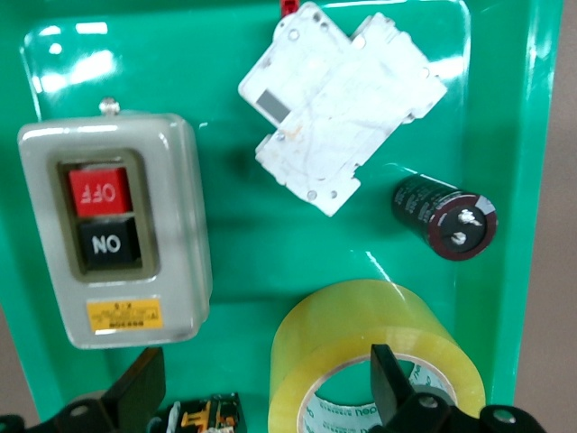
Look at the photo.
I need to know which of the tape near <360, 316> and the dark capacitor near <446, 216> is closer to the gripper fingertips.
The tape.
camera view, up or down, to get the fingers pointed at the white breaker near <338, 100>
Up.
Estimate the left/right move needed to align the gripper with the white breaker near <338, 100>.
Right by 3.0 centimeters.
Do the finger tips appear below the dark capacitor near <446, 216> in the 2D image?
Yes.
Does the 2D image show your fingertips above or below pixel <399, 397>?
Above.
